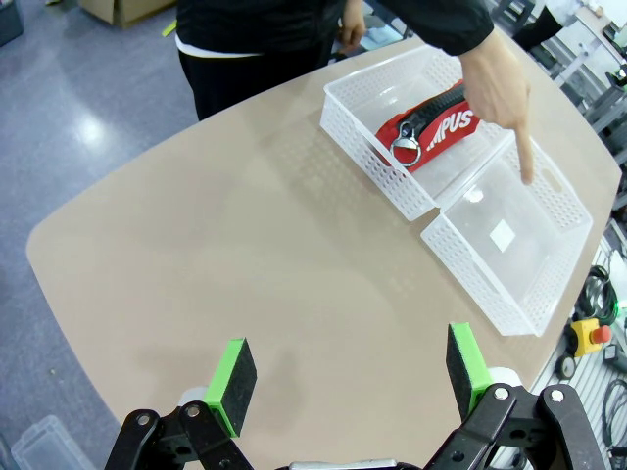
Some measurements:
| pixel (156,164) depth value (centimeters) | 42.0 |
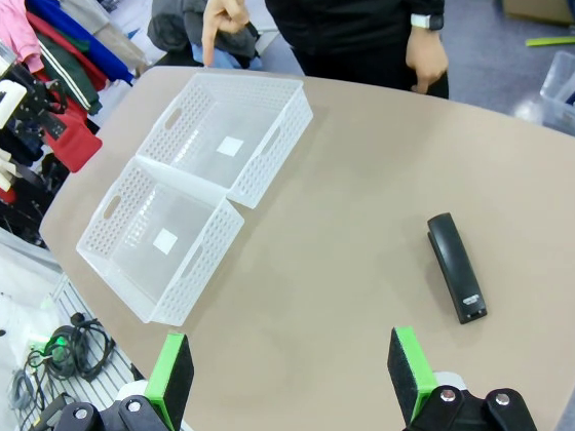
| pixel (448,121) depth value (centimeters) | 49.4 |
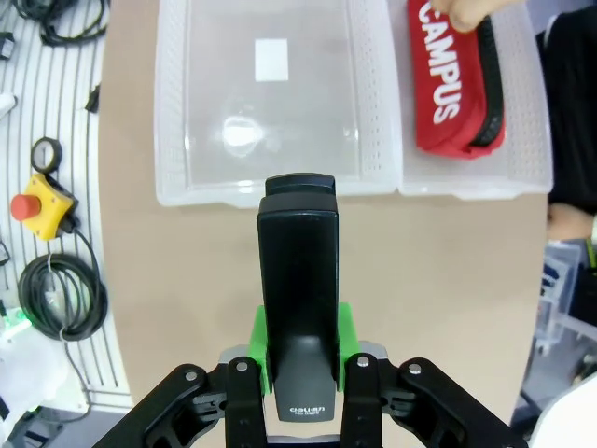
| pixel (91,24) depth value (centimeters) | 41.3 |
